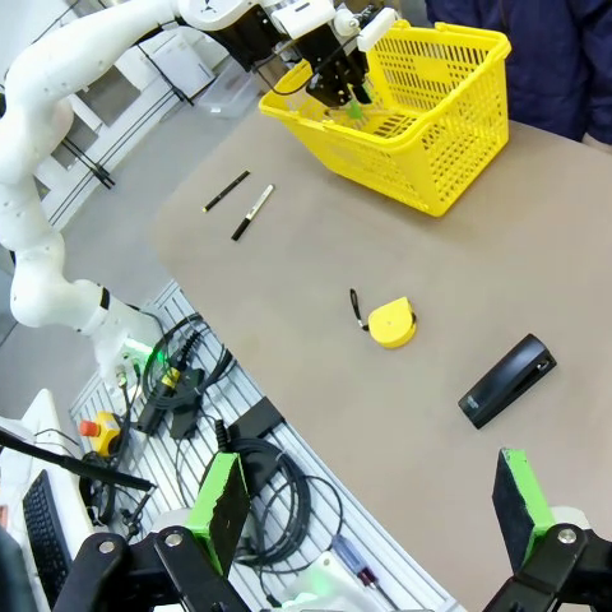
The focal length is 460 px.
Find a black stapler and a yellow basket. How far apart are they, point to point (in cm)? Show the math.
Black stapler: pixel (529, 360), depth ≈ 46.5 cm
Yellow basket: pixel (432, 128), depth ≈ 52.7 cm
Offset in the image plane ≈ 29.0 cm
Depth offset = 52.7 − 46.5 = 6.2 cm
Distance = √(offset in the image plane² + depth offset²) = √(29.0² + 6.2²) = 29.7 cm
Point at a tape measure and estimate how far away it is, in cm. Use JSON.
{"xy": [390, 324], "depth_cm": 59.2}
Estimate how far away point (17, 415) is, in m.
2.679
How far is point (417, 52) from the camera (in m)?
0.675
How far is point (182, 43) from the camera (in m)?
3.286
